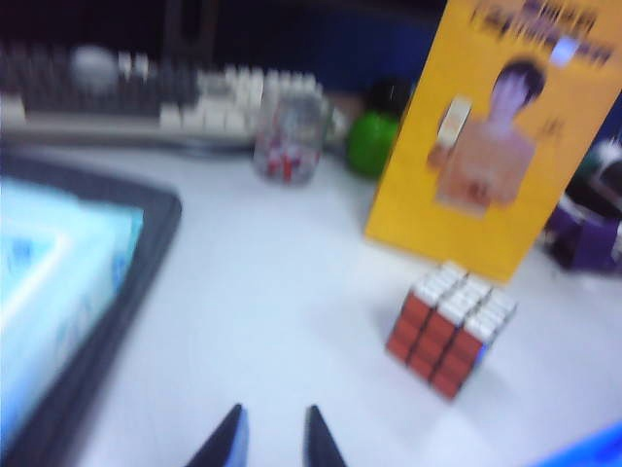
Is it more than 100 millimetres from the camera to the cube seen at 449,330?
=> yes
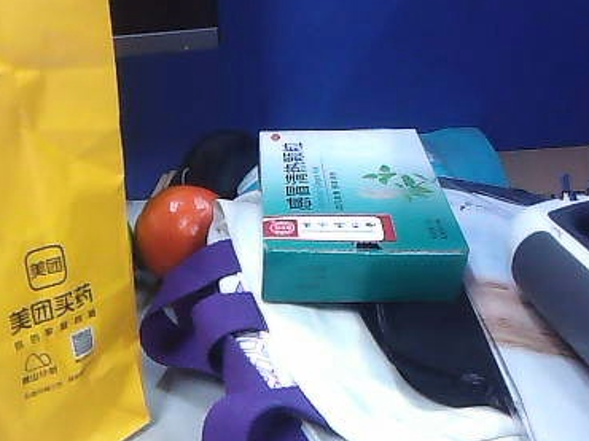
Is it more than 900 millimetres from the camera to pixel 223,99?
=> no
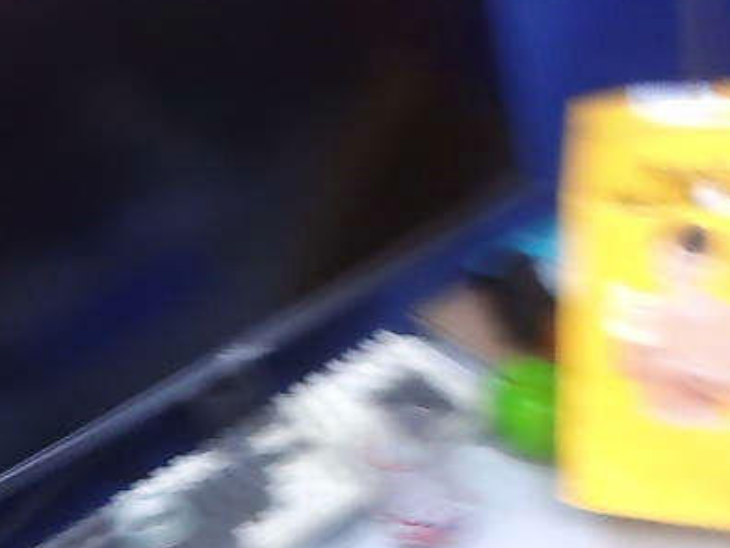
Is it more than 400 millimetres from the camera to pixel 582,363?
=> yes
